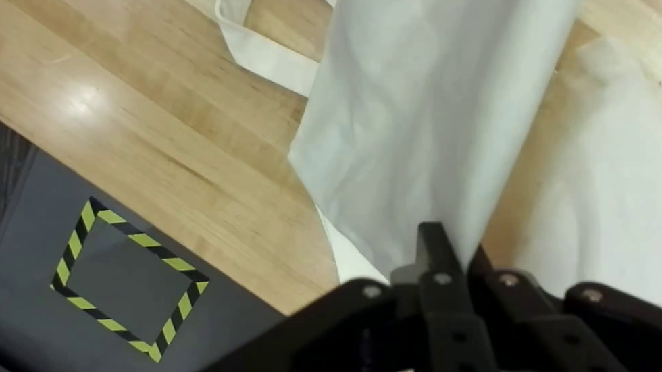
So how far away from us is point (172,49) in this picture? About 0.366 metres
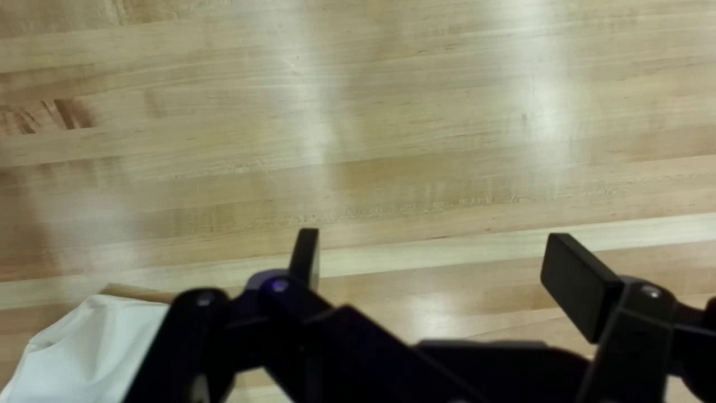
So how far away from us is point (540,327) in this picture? About 0.392 metres
